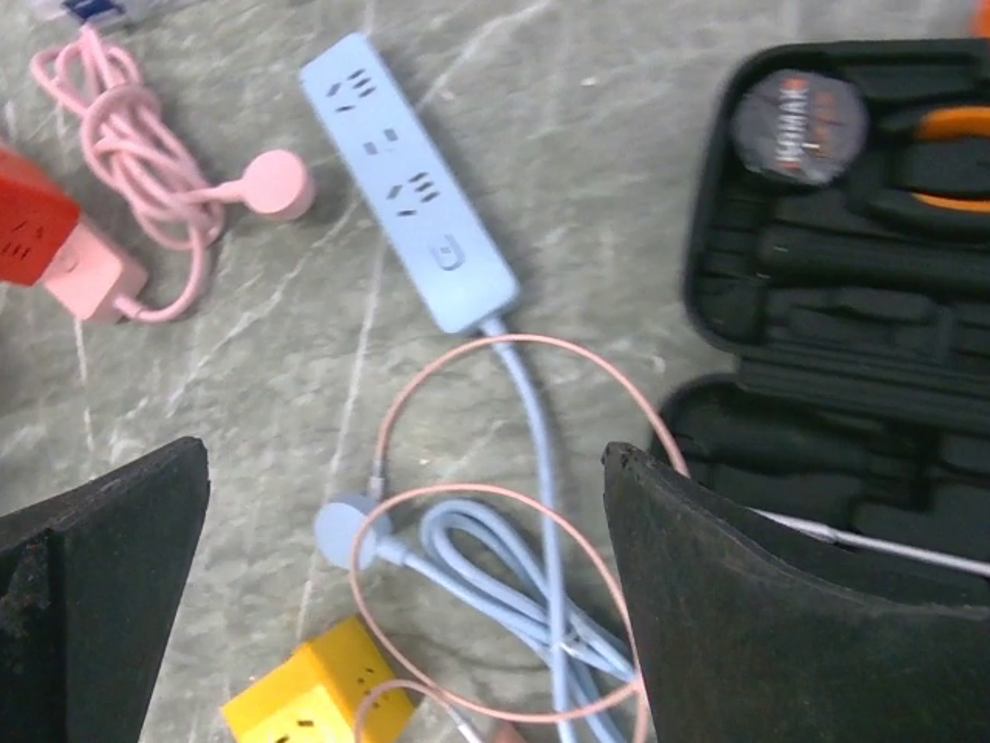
Width of the socket at pixel (450, 256) please. [inches] Answer in a sentence.
=> The true width of the socket at pixel (450, 256) is 1.7 inches.
Checking: how far is the socket at pixel (450, 256) from my camera right now? [inches] Answer in a sentence.
=> The socket at pixel (450, 256) has a depth from the camera of 13.2 inches.
Compute the depth of the red cube plug at pixel (17, 223) in camera coordinates. [inches] Answer in a sentence.
=> Measured from the camera, the red cube plug at pixel (17, 223) is 14.4 inches away.
How far is the red cube plug at pixel (17, 223) away from the socket at pixel (450, 256)? [inches] Answer in a sentence.
=> As the crow flies, the red cube plug at pixel (17, 223) to the socket at pixel (450, 256) is 9.4 inches.
